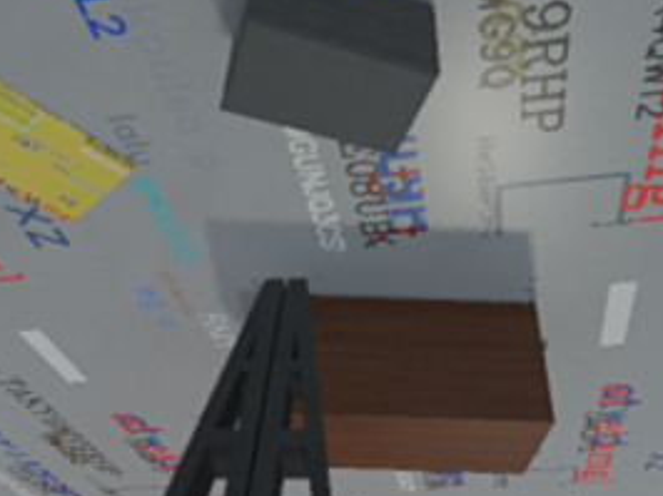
1. Check whether point (178, 23) lies at a greater depth than the block at (330, 56). Format: JSON
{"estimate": true}
2. How far does point (8, 23) lie from the point of view of this shot? (Unit: mm) A rough figure will do. Format: JSON
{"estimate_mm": 251}
3. What distance separates point (372, 188) from the camera? (Unit: mm) A rough figure will do. Format: JSON
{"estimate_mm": 308}
